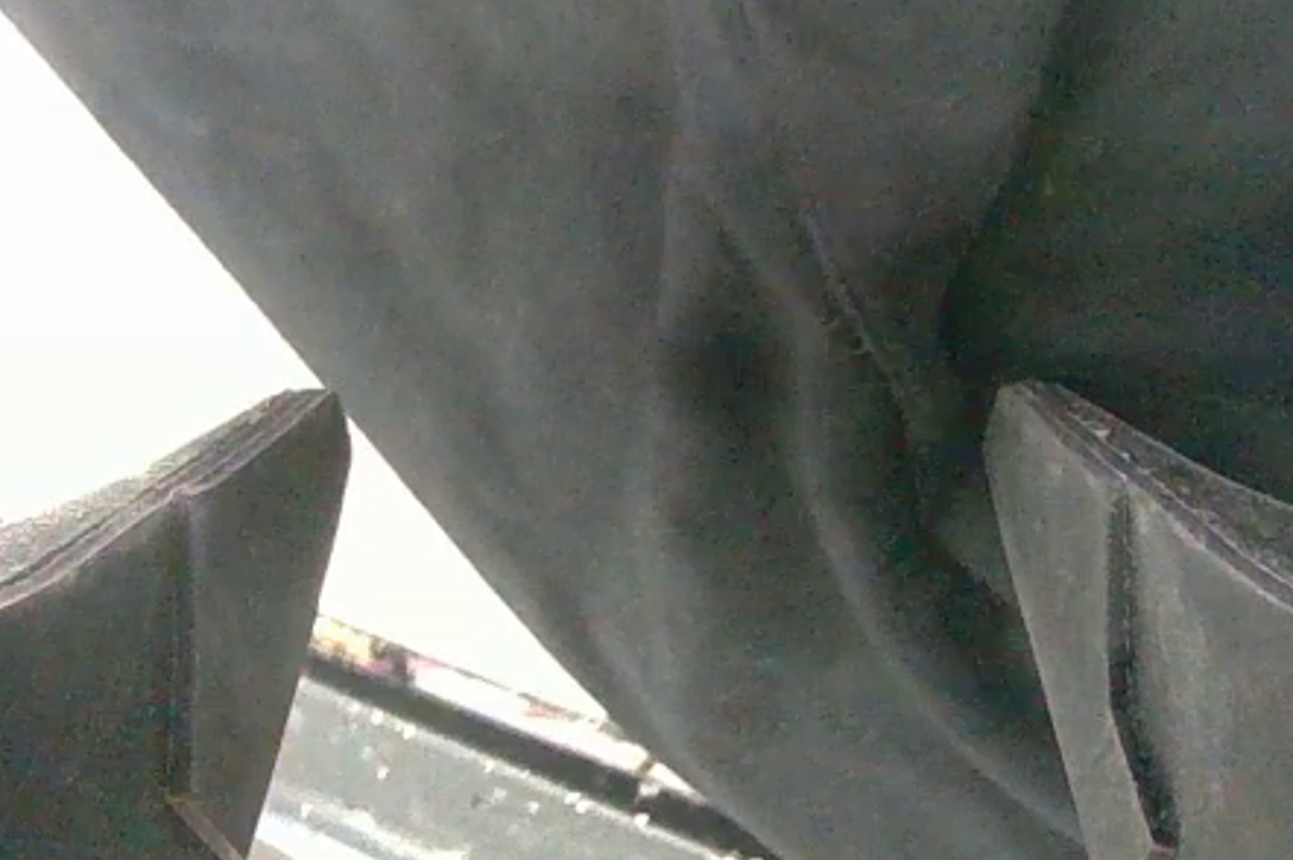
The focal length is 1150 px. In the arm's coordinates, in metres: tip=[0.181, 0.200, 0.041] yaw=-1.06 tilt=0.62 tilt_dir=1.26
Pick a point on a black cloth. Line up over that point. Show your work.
Black cloth: pixel (721, 13)
Where the gripper would land: (734, 342)
Gap right in the image ≈ 0.000 m
Gap up in the image ≈ 0.048 m
Image right, in the arm's axes = (cos(yaw), sin(yaw)) = (cos(-1.06), sin(-1.06)) = (0.489, -0.872)
Image up, in the arm's axes = (-sin(yaw), cos(yaw)) = (0.872, 0.489)
Move = gap right × image right + gap up × image up = 0.000 × (0.489, -0.872) + 0.048 × (0.872, 0.489) = (0.042, 0.023) m
Goal = tip + move = (0.181, 0.200) + (0.042, 0.023) = (0.223, 0.223) m
Length of the move = √(0.042² + 0.023²) = 0.048 m
Lined up already (within 0.02 m)? 0.048 ≥ 0.02, so no
